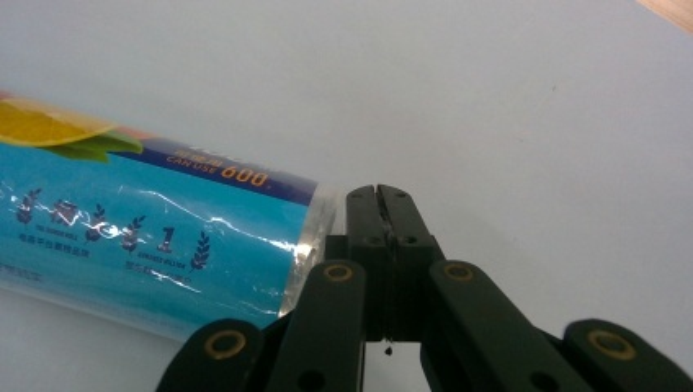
Prompt: What's the depth of the spot at pixel (476, 260) in this frame?
Response: 15.7 centimetres

Prompt: How far apart are the spot at pixel (314, 268) and the spot at pixel (420, 271) in real space, point to point?
Response: 2.4 centimetres

Prompt: Is the distance from the camera to the spot at pixel (517, 85) greater than the distance to the spot at pixel (420, 271)?
Response: yes

Prompt: depth from camera for the spot at pixel (484, 275)
Response: 7.2 centimetres

Prompt: Depth estimate for the spot at pixel (314, 268), please.
Response: 7.4 centimetres

